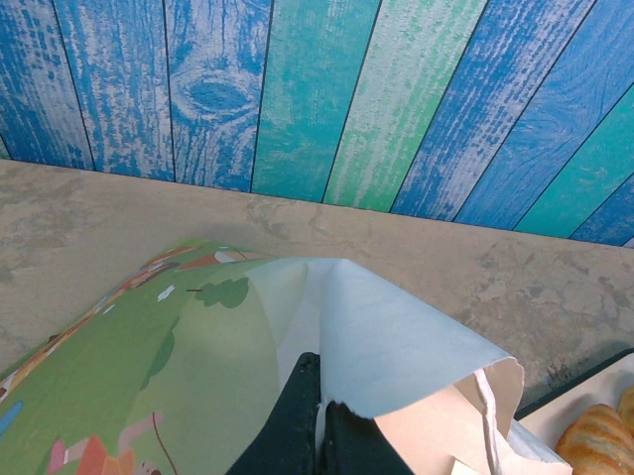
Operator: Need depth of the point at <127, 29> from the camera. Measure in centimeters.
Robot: The point at <127, 29> sits about 35.9 cm away.
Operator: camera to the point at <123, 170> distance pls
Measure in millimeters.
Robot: Roughly 477 mm from the viewpoint.
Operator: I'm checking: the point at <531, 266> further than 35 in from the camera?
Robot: no
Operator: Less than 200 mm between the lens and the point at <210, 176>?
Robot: no
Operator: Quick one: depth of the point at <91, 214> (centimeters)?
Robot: Maybe 41.3 cm.
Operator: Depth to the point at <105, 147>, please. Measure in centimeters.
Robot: It's 45.3 cm away.
